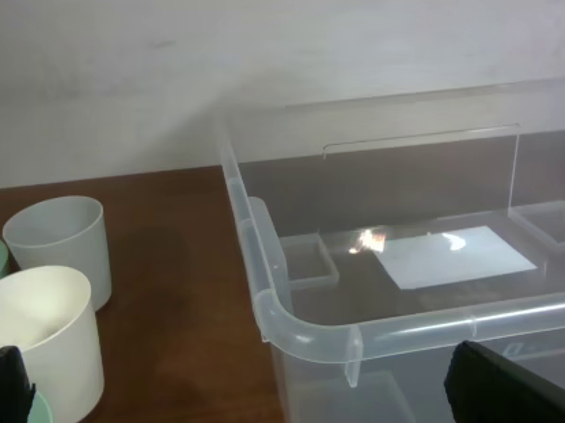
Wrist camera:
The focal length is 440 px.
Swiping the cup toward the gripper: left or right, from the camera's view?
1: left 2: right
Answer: 2
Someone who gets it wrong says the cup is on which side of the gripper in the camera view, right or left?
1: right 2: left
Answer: 1
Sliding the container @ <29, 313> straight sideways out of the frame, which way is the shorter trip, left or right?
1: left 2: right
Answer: 1
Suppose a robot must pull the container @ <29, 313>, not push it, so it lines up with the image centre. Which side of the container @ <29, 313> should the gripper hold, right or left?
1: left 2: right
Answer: 2
